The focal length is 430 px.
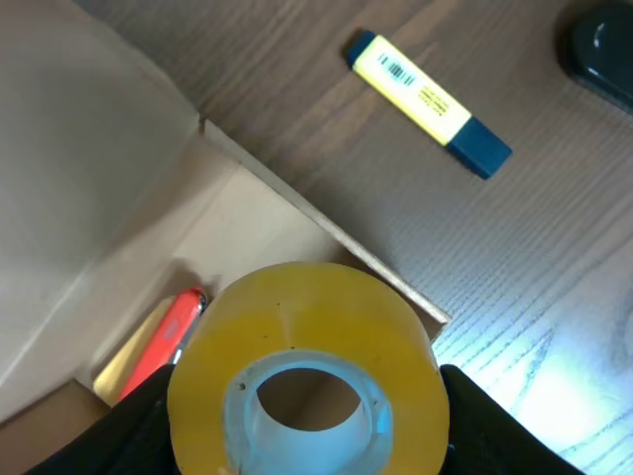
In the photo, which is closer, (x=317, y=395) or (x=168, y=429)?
(x=168, y=429)

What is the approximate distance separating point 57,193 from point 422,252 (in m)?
0.205

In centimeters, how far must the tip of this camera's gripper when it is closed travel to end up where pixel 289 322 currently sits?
2.7

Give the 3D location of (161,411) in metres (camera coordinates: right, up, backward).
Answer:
(-0.028, -0.032, -0.077)

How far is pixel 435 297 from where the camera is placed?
0.911 feet

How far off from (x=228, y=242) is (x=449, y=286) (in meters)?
0.144

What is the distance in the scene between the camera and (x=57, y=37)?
0.180 meters

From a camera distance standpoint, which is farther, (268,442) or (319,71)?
(319,71)

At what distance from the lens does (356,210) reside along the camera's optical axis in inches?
10.81

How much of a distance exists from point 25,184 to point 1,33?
0.225 ft

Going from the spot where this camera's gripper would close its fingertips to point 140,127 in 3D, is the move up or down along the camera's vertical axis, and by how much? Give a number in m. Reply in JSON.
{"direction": "up", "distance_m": 0.079}

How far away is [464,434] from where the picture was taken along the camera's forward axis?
0.073 m

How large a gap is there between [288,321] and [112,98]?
148mm

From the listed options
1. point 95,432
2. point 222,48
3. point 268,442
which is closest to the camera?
point 95,432

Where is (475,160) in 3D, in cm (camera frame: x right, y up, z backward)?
(9.5, 4.6, -25.8)

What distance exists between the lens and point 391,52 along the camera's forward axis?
25.5cm

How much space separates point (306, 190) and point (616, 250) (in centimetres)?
20.3

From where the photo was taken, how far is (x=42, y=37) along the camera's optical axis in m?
0.181

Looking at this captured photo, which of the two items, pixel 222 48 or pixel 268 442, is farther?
pixel 222 48

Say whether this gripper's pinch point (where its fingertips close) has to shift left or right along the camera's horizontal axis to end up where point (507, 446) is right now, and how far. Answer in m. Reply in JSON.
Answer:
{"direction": "right", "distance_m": 0.031}

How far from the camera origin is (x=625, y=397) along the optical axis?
28.2 centimetres

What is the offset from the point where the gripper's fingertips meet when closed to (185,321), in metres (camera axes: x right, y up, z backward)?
(-0.071, -0.014, -0.146)

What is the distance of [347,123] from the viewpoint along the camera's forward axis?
0.272 metres

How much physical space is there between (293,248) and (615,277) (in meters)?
0.208

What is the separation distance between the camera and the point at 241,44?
0.882ft

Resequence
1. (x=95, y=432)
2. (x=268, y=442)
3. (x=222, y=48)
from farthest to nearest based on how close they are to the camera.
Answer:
(x=222, y=48)
(x=268, y=442)
(x=95, y=432)

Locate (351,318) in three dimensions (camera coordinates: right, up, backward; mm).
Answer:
(6, -14, -76)
